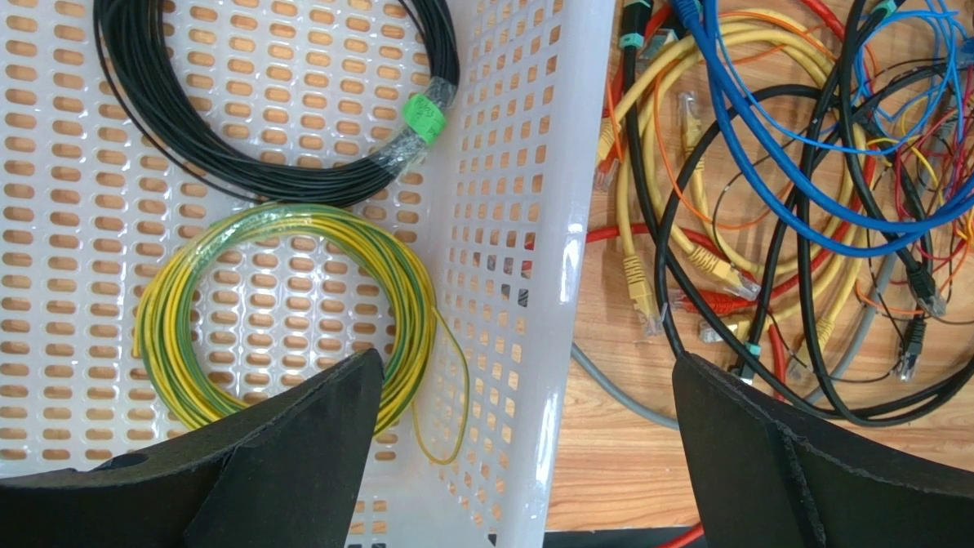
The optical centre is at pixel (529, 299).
Input: Measured from the gripper fingertips, where does the yellow plug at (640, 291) sit? Use cm and the camera axes x right, y down, z forward, and give x, y, z.
Output: (6.0, -2.3, 13.5)
